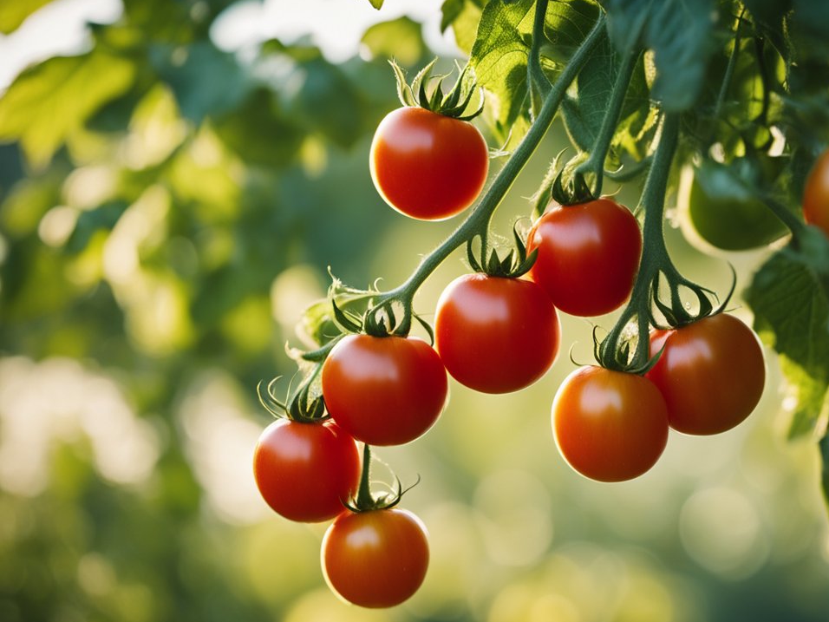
1. How wide do my fingers need to spread to hold the tomato at pixel (x=496, y=332)? [millimetres] Digits only.
35
2. For a 56 mm opening, is the green unripe tomato at pixel (x=727, y=211) narrow enough? Reply YES or NO.
YES
3. From the camera, how far is the green stem at pixel (x=485, y=202)? [millimetres] Digits only.
372
